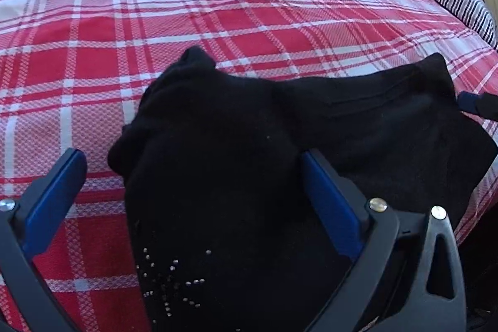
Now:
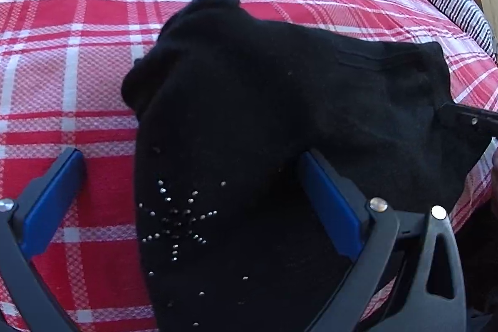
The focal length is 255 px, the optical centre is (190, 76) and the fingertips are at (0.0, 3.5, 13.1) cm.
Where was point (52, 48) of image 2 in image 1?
[46, 109]
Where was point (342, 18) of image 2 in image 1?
[340, 38]
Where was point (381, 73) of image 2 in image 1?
[381, 107]
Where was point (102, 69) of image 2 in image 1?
[96, 130]
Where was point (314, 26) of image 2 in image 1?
[310, 55]
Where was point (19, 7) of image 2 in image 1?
[11, 61]
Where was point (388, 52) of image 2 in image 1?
[388, 82]
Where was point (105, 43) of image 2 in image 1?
[96, 101]
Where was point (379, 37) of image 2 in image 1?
[380, 52]
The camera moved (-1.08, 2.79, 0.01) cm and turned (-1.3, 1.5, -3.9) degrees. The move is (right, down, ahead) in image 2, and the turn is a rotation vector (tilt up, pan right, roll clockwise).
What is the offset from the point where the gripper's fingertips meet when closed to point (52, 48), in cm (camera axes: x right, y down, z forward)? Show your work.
In image 1: (46, 109)
Lens distortion: too large to triangulate
Depth ≈ 14.0 cm
Right of the camera ≈ -8.5 cm
Down from the camera ≈ -1.7 cm
From the fingertips = (right, down, depth) - fingertips = (-8.5, -1.7, 14.0) - (0.0, 3.5, 13.1) = (-8.5, -5.2, 0.9) cm
Would the fingertips close on that exact spot? no
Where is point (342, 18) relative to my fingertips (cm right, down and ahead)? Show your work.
In image 1: (340, 38)
Lens distortion: too large to triangulate
Depth ≈ 23.0 cm
Right of the camera ≈ 16.1 cm
Down from the camera ≈ -6.1 cm
From the fingertips = (right, down, depth) - fingertips = (16.1, -6.1, 23.0) - (0.0, 3.5, 13.1) = (16.1, -9.6, 9.9) cm
Would the fingertips close on that exact spot? no
